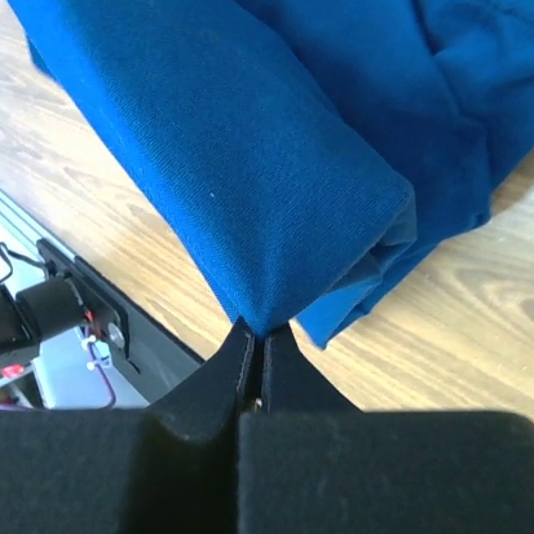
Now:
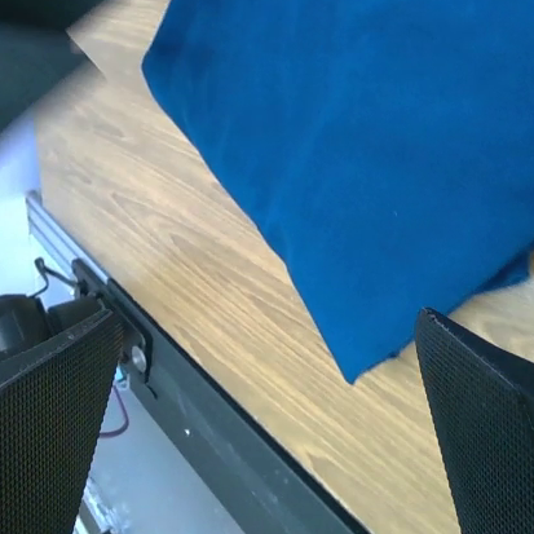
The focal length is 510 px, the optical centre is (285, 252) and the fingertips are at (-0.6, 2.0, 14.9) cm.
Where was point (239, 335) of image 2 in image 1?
[210, 303]
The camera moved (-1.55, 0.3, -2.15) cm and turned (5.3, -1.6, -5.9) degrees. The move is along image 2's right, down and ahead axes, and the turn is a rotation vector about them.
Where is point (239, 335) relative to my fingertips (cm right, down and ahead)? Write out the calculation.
Same point in image 1: (210, 303)
Lens distortion: small
With the camera's turn undone = (210, 303) rotated by (-5.3, 1.6, 5.9) degrees = (216, 343)
Parallax in x = 216 − 239 = -23 px
Pixels from centre = 216 − 285 = -69 px
Depth = (focal length × move right − pixels from centre × move ahead) / parallax = (510 × (-1.55) − (-69) × (-2.15)) / (-23) = (-790.5 − 148.35) / (-23) = -938.85 / (-23) = 40.8 cm
Right of the camera = (x − centre x) × depth / focal length = (239 − 285) × 40.8 / 510 = -3.7 cm
Down from the camera = (y − centre y) × depth / focal length = (335 − 252) × 40.8 / 510 = 6.6 cm
From the fingertips = (right, down, depth) − fingertips = (-3.7, 6.6, 40.8) − (-0.6, 2.0, 14.9) = (-3.1, 4.6, 25.9) cm
Between the fingers? no
